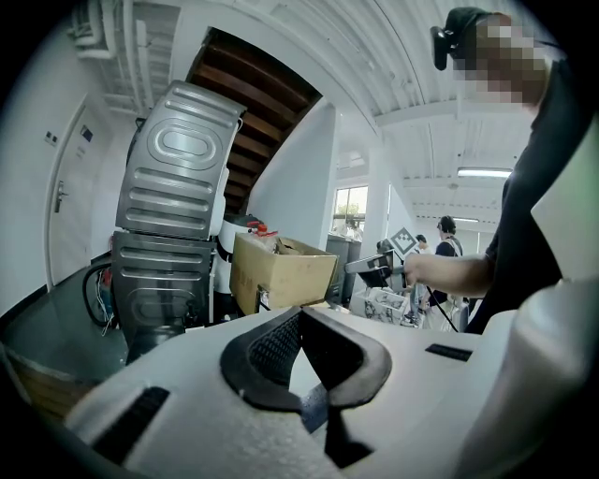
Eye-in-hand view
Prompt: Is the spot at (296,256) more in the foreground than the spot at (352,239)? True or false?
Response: True

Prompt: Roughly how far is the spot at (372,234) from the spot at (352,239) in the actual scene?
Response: Around 0.26 m

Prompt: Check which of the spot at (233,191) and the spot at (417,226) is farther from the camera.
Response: The spot at (417,226)

